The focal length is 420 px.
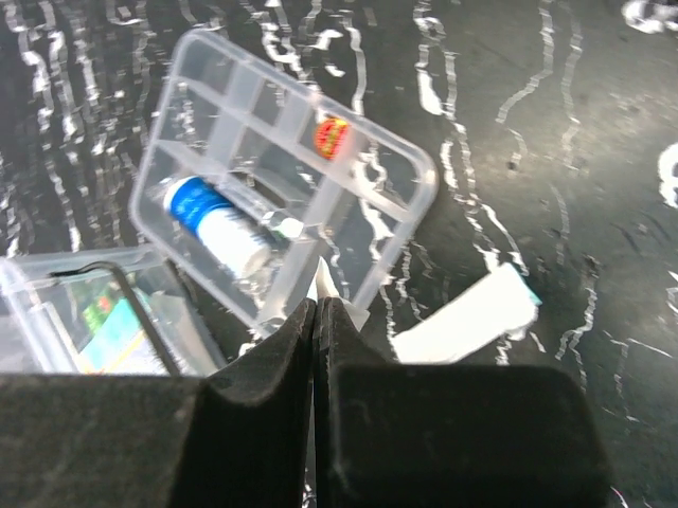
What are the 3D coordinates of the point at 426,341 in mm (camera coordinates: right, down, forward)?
(51, 49, 244)

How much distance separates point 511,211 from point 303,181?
0.13 metres

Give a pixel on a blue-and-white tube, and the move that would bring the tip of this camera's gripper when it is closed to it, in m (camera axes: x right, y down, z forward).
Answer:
(217, 228), offset (-0.074, -0.037, 0.133)

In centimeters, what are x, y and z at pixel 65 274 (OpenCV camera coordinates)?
(-18.0, 1.1, 27.0)

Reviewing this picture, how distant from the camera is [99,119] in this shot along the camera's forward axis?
1.216 ft

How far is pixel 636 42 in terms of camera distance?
0.19m

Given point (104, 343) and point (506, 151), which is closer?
point (506, 151)

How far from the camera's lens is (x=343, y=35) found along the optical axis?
0.826 feet

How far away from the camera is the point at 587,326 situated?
21.2 centimetres

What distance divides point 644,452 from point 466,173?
0.552ft

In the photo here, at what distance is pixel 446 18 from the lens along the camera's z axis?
0.22m

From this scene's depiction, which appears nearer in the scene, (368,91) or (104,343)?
(368,91)

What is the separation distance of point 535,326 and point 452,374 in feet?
0.70

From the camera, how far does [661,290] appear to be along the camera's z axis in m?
0.20

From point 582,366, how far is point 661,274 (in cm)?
5.9

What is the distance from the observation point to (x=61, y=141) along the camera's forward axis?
401 millimetres

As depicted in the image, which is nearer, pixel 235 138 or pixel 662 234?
pixel 662 234

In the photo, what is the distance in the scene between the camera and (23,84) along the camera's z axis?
1.373ft
